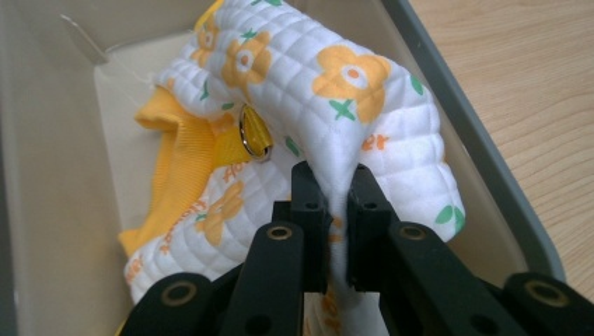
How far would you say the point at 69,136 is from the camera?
0.552 ft

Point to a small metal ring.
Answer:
(254,133)

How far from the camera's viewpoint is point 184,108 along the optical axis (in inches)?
6.76

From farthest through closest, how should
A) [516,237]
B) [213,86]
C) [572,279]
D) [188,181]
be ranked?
[572,279]
[188,181]
[213,86]
[516,237]

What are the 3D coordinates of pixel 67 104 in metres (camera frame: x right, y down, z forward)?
(-0.135, -0.038, 0.177)

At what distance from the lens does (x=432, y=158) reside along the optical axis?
0.099 m

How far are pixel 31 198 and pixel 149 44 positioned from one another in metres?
0.151

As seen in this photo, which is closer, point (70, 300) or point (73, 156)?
point (70, 300)

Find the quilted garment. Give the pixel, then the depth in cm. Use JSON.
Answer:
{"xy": [308, 84], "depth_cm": 9.1}

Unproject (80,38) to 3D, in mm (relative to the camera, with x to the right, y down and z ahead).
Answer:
(-144, -86, 200)

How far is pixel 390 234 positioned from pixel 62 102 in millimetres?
193

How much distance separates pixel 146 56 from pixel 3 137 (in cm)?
12.7

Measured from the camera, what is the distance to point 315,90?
0.293 feet

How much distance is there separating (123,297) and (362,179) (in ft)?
0.503

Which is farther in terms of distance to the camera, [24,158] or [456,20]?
[456,20]

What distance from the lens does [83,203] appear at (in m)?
0.159

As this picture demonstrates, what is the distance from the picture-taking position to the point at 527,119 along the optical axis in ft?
0.773

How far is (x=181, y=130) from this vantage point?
172 mm

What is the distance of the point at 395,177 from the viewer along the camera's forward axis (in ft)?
0.322
